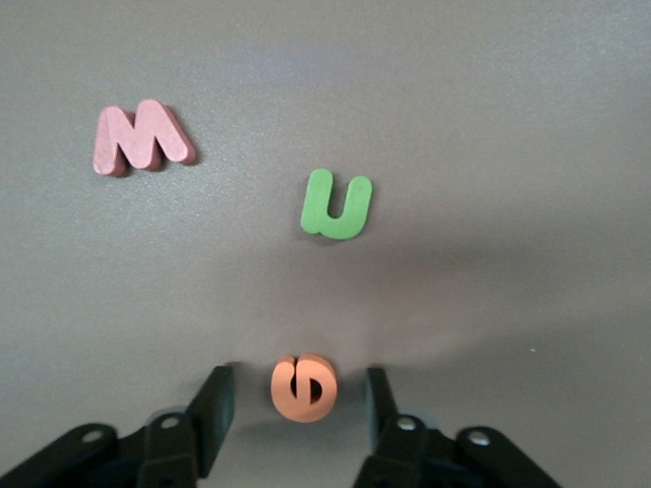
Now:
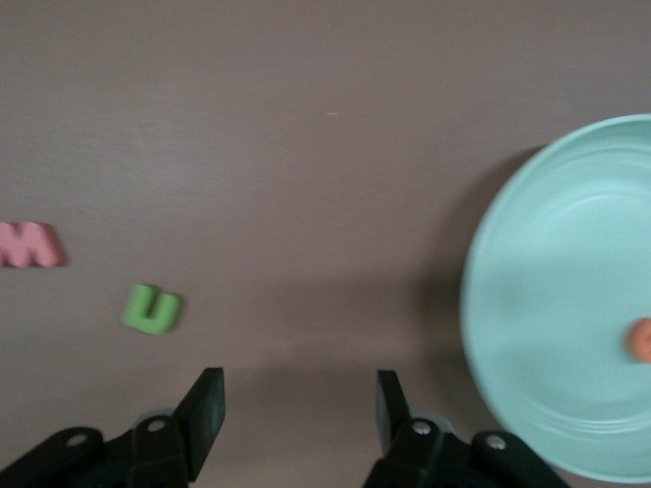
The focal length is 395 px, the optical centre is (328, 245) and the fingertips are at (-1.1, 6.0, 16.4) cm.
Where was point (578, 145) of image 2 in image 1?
out of view
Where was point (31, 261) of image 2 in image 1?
[155, 158]
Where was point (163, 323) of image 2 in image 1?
[356, 221]
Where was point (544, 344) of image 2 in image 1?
out of view
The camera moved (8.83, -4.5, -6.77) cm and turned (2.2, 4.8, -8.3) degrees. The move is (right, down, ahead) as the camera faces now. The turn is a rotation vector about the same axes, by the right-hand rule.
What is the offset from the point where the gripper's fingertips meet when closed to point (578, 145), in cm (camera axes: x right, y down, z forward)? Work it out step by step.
Same point in image 1: out of view, so can't triangulate
Estimated depth ≈ 20.9 cm
Right of the camera ≈ 13.4 cm
Down from the camera ≈ -5.3 cm
From the fingertips = (right, down, depth) − fingertips = (13.4, -5.3, 20.9) − (-1.1, 6.0, 16.4) = (14.5, -11.3, 4.5) cm
Would the fingertips close on that exact spot? no
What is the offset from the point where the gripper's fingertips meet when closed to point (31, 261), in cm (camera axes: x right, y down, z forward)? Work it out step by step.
Same point in image 1: (155, 158)
Lens distortion: small
Corrected for the turn = (155, 158) rotated by (-2.2, -4.8, 8.3) degrees = (130, 143)
Disparity in y = 143 − 261 = -118 px
Pixels from centre = 143 − 245 = -102 px
Depth = (focal length × move down − pixels from centre × move ahead) / disparity = (395 × (-4.5) − (-102) × (-6.77)) / (-118) = (-1777.5 − 690.54) / (-118) = -2468.04 / (-118) = 20.9 cm
Right of the camera ≈ -15.9 cm
Down from the camera ≈ 0.9 cm
From the fingertips = (right, down, depth) − fingertips = (-15.9, 0.9, 20.9) − (-1.1, 6.0, 16.4) = (-14.8, -5.1, 4.5) cm
Would the fingertips close on that exact spot? no
